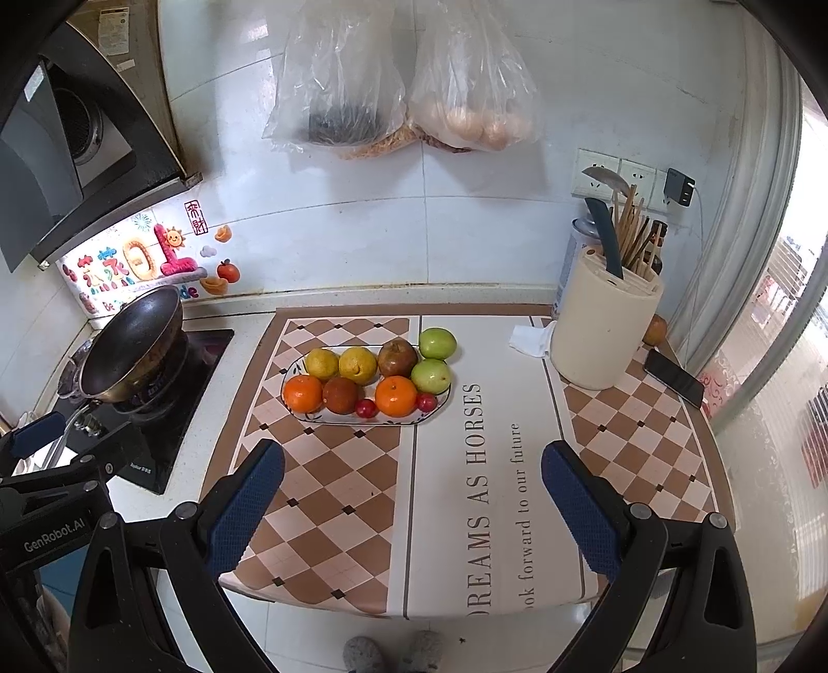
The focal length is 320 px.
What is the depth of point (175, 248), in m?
0.566
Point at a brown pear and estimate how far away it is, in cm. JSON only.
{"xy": [398, 356], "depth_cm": 48.8}
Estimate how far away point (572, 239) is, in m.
0.491
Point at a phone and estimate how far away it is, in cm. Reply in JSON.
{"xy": [660, 365], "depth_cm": 50.0}
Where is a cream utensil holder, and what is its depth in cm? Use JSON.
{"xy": [605, 319], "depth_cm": 39.7}
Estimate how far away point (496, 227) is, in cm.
54.1
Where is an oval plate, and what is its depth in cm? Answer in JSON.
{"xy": [323, 417], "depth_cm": 47.9}
